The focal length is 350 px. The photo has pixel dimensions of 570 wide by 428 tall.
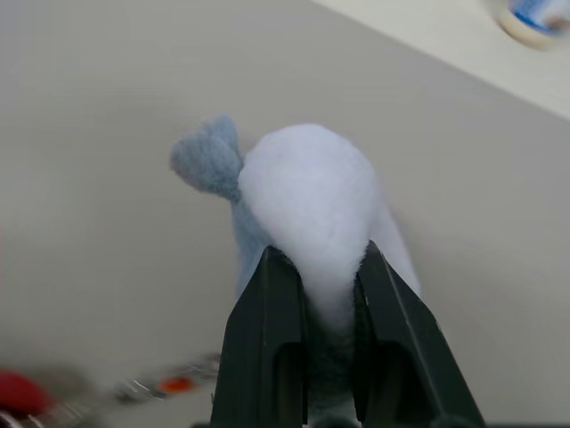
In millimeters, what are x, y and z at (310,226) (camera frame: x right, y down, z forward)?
(6, 2, 69)

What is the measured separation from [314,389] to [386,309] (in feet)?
0.080

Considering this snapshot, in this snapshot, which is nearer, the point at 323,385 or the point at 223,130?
the point at 323,385

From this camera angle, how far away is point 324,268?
67mm

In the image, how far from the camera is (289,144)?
82mm

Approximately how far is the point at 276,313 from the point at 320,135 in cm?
4.4

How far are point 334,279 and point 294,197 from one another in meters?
0.018

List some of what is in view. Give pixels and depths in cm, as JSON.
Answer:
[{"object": "grey plush tag", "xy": [208, 158], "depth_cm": 9.4}]

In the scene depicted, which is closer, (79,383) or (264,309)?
(264,309)

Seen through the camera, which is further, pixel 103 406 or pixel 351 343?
pixel 103 406

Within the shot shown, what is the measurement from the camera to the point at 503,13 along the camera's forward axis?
357mm

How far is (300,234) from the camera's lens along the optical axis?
0.225ft

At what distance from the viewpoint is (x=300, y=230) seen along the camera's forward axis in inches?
2.71

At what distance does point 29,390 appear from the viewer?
0.117m

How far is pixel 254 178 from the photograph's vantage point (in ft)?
0.264

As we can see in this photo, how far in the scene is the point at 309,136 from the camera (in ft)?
0.272

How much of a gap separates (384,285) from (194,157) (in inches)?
2.37

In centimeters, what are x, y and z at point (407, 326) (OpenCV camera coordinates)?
(2.2, 1.9, 6.0)
